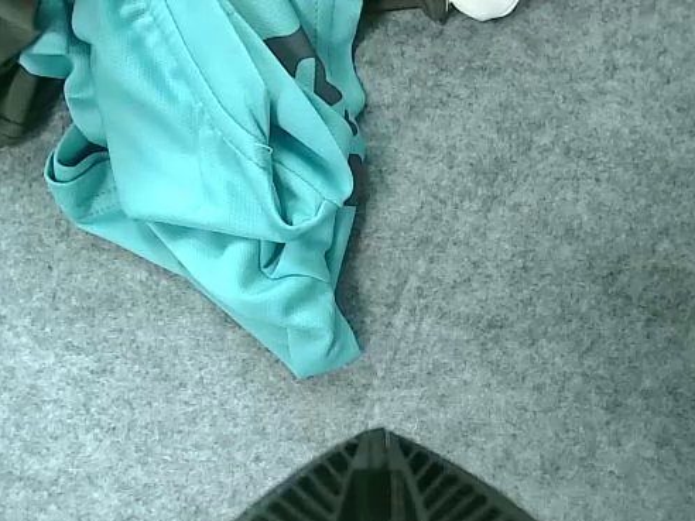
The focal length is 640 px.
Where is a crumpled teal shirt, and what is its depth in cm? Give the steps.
Position in the image: (216, 168)
Opposite edges: (51, 188), (353, 188)
Size in the image = 353 - 51 = 302 px
Real size ≈ 11.9 cm
Depth = focal length · real size / size in the image = 640 · 11.9 / 302 = 25.2 cm
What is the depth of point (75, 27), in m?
0.223
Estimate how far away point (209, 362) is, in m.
0.274
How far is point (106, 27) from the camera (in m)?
0.225
